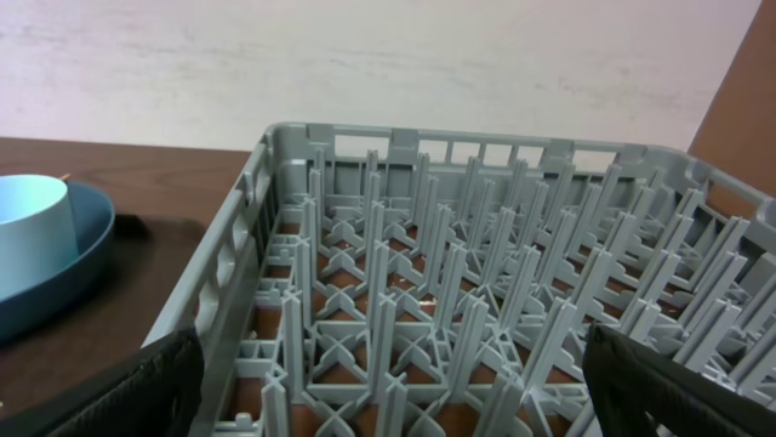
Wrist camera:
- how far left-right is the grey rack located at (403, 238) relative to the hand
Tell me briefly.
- Looks like 17 mm right.
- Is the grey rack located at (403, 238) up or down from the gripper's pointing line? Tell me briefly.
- Shift down.
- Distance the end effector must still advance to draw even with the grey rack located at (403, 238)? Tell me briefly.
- Estimated 288 mm.
